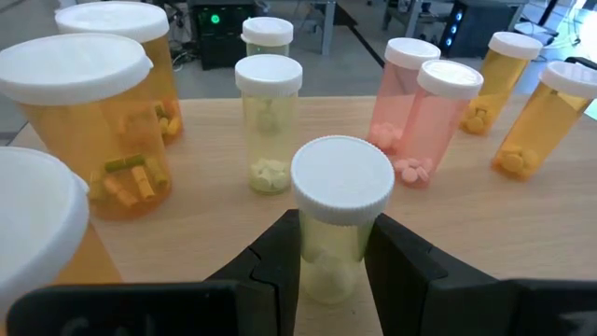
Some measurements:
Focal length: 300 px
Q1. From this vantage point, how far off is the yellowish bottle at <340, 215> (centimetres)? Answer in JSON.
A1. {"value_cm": 7.3}

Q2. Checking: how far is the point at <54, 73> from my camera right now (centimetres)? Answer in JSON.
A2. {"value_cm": 9.2}

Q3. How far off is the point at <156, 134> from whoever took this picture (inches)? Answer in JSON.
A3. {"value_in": 5.0}

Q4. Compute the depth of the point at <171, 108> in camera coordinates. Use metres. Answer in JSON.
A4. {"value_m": 0.170}

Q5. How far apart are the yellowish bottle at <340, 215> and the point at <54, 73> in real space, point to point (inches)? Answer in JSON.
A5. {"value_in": 3.8}

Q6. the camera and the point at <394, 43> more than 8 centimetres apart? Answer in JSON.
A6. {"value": true}

